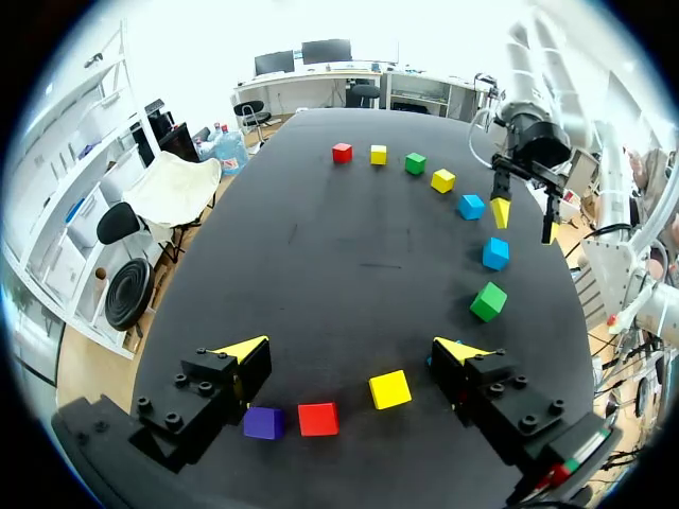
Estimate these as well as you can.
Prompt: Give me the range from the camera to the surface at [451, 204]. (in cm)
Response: 35.2cm

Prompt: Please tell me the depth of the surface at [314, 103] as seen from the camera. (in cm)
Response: 256.9cm

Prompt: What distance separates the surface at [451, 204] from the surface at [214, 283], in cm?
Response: 39.3cm

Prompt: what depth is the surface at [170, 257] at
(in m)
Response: 1.149m

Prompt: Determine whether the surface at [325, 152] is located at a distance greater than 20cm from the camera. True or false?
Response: true

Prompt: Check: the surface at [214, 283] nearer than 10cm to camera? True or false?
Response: false

